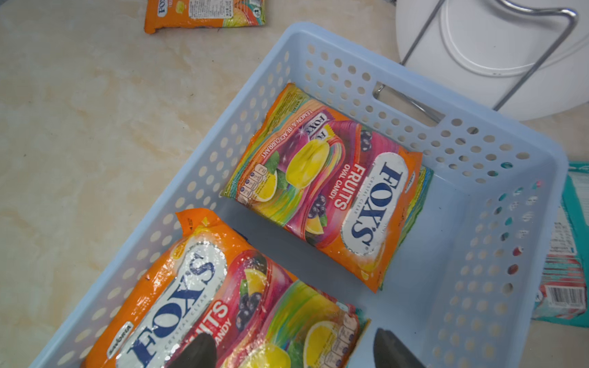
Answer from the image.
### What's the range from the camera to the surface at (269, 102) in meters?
0.230

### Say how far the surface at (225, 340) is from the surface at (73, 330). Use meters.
0.095

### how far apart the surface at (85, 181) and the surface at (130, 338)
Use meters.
0.189

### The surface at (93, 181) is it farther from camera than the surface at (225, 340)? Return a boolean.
true

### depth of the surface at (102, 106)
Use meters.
0.290

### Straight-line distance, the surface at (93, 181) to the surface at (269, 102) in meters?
0.212

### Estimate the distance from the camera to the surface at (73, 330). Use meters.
0.137

